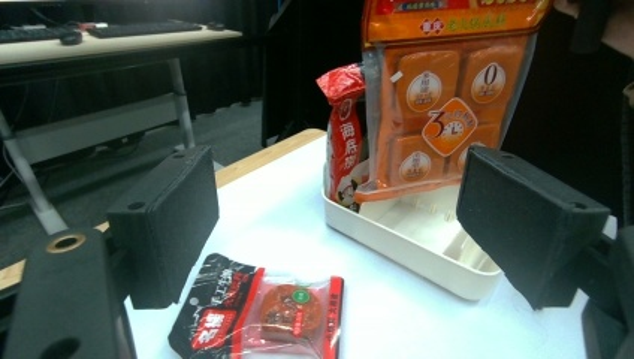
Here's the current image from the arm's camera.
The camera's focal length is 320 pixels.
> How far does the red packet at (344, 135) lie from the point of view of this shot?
approximately 0.38 m
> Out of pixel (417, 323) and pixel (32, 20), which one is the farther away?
pixel (32, 20)
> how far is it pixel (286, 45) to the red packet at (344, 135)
approximately 1.28 m
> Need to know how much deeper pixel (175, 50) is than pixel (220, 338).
approximately 0.90 m
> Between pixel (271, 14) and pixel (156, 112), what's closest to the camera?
pixel (156, 112)
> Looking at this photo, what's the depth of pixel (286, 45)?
approximately 1.51 m
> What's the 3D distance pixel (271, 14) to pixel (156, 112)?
approximately 1.34 m
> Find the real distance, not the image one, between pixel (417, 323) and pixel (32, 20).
approximately 1.82 m
